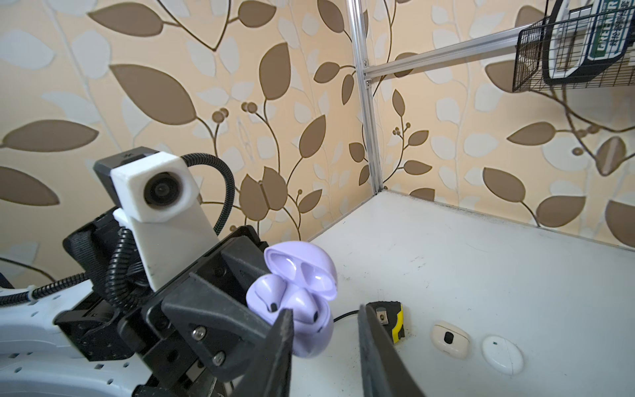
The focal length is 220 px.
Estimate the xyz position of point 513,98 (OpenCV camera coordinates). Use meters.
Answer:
(0.439, -0.207, 0.524)

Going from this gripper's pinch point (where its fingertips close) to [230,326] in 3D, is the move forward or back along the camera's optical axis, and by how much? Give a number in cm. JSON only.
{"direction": "forward", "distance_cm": 2.5}

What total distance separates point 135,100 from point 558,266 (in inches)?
36.44

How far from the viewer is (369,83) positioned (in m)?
0.81

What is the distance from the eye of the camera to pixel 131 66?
44.6 centimetres

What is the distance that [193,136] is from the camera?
0.53 m

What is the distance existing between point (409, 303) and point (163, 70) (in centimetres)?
69.2

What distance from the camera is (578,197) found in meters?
0.50

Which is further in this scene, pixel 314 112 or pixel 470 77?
pixel 314 112

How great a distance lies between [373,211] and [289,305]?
702 millimetres

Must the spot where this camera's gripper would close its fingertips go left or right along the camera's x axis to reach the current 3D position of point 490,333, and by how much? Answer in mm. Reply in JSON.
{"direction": "right", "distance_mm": 280}

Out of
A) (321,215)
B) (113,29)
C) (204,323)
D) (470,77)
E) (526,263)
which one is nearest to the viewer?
(204,323)

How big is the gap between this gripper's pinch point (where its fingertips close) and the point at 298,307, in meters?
0.03

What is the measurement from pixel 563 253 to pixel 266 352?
67.8cm

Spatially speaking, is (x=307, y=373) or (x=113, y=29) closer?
(x=307, y=373)

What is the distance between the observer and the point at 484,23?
1.681 feet

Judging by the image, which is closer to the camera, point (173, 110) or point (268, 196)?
point (173, 110)

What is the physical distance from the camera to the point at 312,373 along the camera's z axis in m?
0.39

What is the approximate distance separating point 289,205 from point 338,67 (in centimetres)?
46.2

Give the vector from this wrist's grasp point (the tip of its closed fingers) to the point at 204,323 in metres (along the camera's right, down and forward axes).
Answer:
(-0.067, 0.018, 0.031)

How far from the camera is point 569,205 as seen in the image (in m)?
0.52

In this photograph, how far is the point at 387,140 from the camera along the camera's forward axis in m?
0.85

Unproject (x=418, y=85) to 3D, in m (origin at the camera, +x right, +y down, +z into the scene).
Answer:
(0.281, -0.306, 0.681)

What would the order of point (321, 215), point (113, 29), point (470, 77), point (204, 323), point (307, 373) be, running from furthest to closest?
point (321, 215) > point (470, 77) > point (113, 29) > point (307, 373) > point (204, 323)

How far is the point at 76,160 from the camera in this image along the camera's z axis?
424 mm

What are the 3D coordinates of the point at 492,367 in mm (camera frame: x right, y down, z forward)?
(252, 249, 339)

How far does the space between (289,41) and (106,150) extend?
0.50 m
